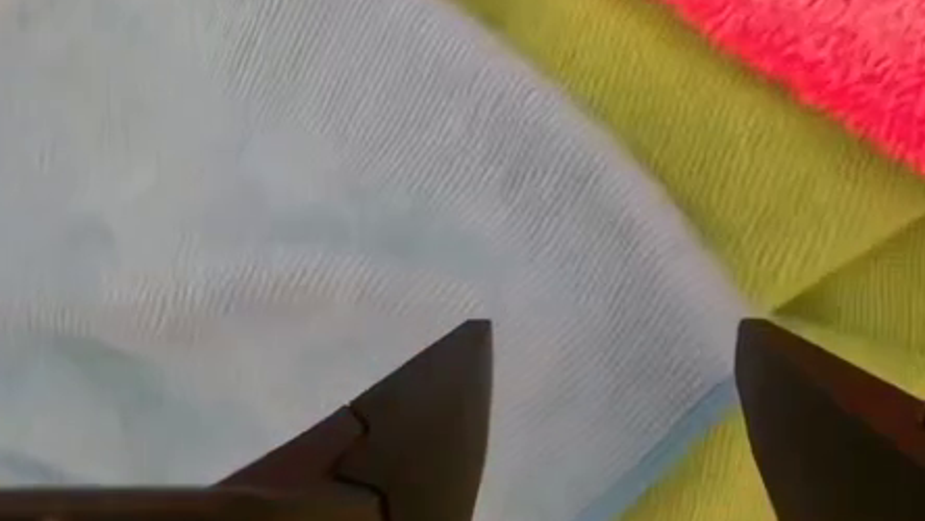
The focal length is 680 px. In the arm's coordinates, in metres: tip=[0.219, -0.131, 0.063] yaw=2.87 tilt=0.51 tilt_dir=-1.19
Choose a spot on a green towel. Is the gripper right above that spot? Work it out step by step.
Green towel: at (888, 274)
Where the gripper would land: (670, 320)
Error right in the image ~ 0.047 m
Error up in the image ~ 0.010 m
Image right, in the arm's axes = (cos(yaw), sin(yaw)) = (cos(2.87), sin(2.87)) = (-0.963, 0.268)
Image up, in the arm's axes = (-sin(yaw), cos(yaw)) = (-0.268, -0.963)
Move = error right * image right + error up * image up = 0.047 * (-0.963, 0.268) + 0.010 * (-0.268, -0.963) = (-0.048, 0.003) m
New position = tip + move = (0.219, -0.131) + (-0.048, 0.003) = (0.171, -0.128) m
Length of the move = sqrt((-0.048)**2 + 0.003**2) = 0.048 m
Lined up (within 0.02 m)? 0.048 >= 0.02, so no
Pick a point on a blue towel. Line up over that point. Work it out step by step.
Blue towel: at (248, 174)
Where the gripper would land: (670, 320)
Error right in the image ~ -0.106 m
Error up in the image ~ 0.035 m
Image right, in the arm's axes = (cos(yaw), sin(yaw)) = (cos(2.87), sin(2.87)) = (-0.963, 0.268)
Image up, in the arm's axes = (-sin(yaw), cos(yaw)) = (-0.268, -0.963)
Move = error right * image right + error up * image up = -0.106 * (-0.963, 0.268) + 0.035 * (-0.268, -0.963) = (0.093, -0.062) m
New position = tip + move = (0.219, -0.131) + (0.093, -0.062) = (0.312, -0.193) m
Length of the move = sqrt(0.093**2 + (-0.062)**2) = 0.112 m
Lined up already (within 0.02 m)? 0.112 >= 0.02, so no
